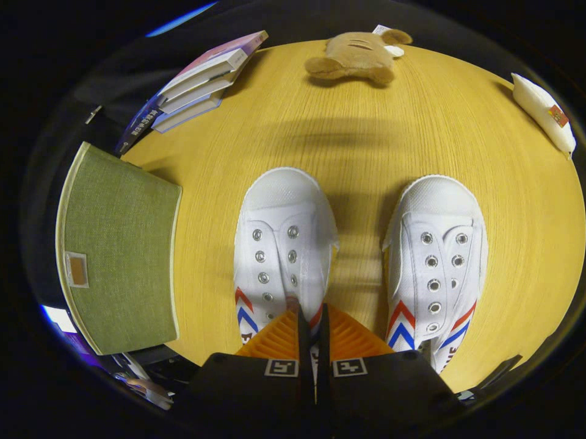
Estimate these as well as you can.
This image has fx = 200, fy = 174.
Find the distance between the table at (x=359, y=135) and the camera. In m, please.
Measured from the camera, the table at (x=359, y=135) is 0.18 m away.
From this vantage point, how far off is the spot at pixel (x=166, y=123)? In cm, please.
In camera coordinates, the spot at pixel (x=166, y=123) has a depth of 30 cm.
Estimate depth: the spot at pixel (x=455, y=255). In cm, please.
The distance from the camera to the spot at pixel (x=455, y=255) is 10 cm.
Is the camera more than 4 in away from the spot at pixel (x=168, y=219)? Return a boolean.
true
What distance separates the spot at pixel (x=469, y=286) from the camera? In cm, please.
Relative to the camera, the spot at pixel (x=469, y=286) sits at a depth of 9 cm.
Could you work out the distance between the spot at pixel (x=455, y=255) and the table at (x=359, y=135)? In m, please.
A straight line from the spot at pixel (x=455, y=255) to the table at (x=359, y=135) would be 0.16 m long.
